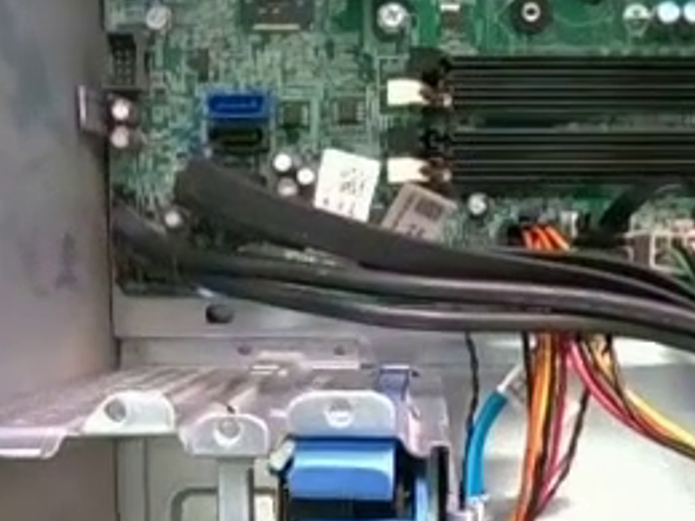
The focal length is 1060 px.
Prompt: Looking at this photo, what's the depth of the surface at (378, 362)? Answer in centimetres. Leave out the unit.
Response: 32.0

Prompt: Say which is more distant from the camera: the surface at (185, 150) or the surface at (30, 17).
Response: surface at (185, 150)

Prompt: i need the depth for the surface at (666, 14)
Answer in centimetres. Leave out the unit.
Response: 29.9

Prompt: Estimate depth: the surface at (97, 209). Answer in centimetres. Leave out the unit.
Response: 31.2

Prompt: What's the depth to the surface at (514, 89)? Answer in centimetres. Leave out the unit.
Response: 30.3

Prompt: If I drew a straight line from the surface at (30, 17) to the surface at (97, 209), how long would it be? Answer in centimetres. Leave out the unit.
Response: 6.3

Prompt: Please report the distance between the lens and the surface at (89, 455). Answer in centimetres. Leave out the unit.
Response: 30.3

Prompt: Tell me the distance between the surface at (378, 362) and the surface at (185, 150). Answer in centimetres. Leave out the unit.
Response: 8.3

